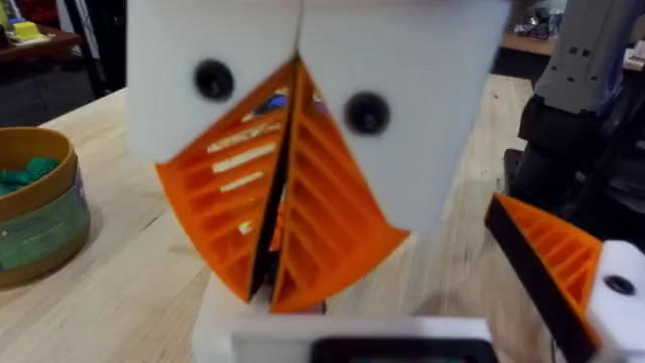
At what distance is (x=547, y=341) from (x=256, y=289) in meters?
0.287

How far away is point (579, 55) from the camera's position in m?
0.351

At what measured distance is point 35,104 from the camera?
8.864ft

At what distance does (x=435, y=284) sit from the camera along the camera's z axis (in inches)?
14.06

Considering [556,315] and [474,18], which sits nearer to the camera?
[474,18]

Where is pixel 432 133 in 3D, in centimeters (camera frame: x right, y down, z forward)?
(3.1, -1.4, 10.1)

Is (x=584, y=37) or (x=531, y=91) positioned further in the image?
(x=531, y=91)

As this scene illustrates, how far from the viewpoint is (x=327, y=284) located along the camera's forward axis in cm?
13.6

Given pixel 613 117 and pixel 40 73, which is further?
pixel 40 73

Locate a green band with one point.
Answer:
(41, 218)

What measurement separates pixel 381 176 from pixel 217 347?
72 millimetres

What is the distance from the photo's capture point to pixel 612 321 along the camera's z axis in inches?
4.94

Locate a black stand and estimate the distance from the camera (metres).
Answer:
[574,131], 0.381 metres

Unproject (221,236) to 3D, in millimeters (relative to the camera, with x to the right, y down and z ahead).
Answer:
(-38, 20, 142)

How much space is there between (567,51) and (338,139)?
35.9cm

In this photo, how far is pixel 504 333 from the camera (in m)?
0.317

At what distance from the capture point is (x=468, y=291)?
1.155ft

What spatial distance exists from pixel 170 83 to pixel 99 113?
0.617 metres

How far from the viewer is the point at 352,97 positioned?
0.332 ft
